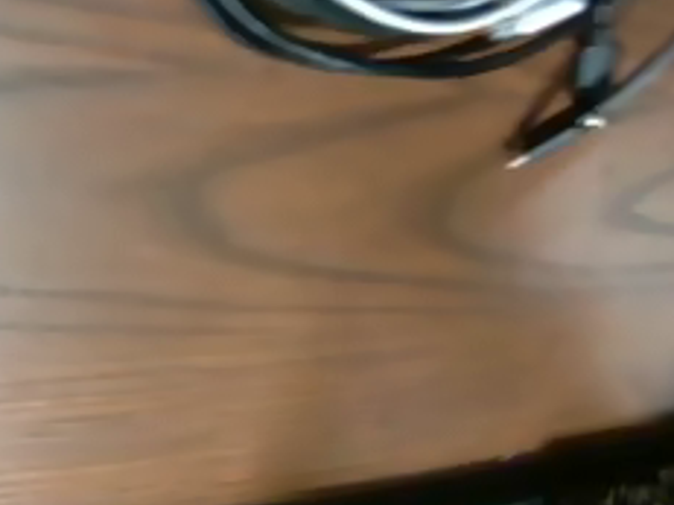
<question>From the camera, how far is point (442, 436)?</question>
<answer>Approximately 44.2 cm.</answer>
<question>From the camera, how far is point (585, 340)?</question>
<answer>Approximately 44.4 cm.</answer>
<question>From the camera, how far is point (345, 240)?</question>
<answer>Approximately 31.1 cm.</answer>
